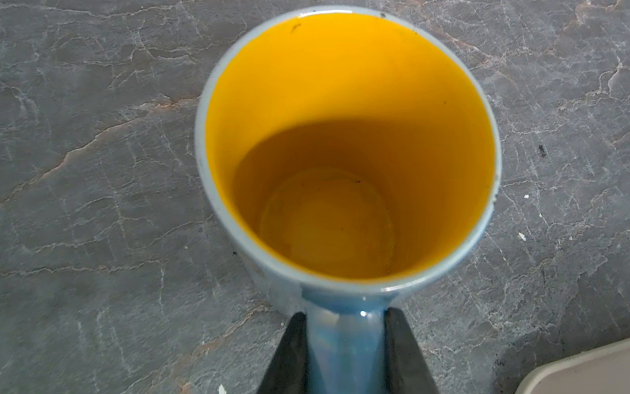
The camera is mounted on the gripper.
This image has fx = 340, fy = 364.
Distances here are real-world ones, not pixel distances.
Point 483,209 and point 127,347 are 6.9 inches apart.
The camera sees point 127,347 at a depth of 7.1 inches.
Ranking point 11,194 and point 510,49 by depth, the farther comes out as point 510,49.
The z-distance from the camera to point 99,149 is 8.0 inches.
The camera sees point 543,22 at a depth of 10.1 inches.
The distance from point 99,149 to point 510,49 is 11.7 inches.
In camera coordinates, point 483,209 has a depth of 3.2 inches.
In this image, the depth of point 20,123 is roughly 8.0 inches.
